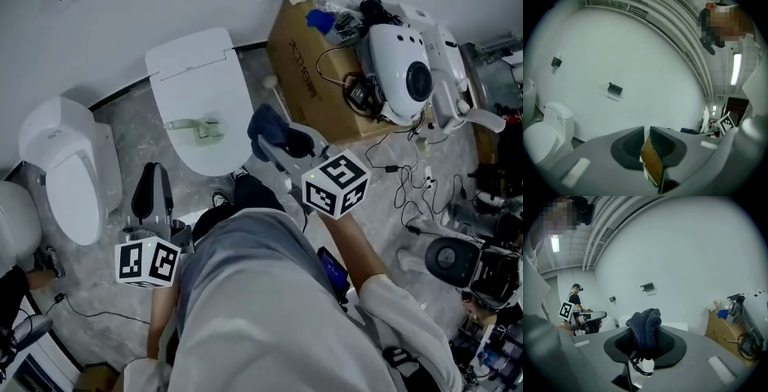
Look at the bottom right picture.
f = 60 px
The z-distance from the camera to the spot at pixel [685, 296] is 25.8 inches.
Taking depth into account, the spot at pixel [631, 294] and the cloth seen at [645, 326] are 41.6 inches apart.
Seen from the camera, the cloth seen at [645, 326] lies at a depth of 3.4 inches.
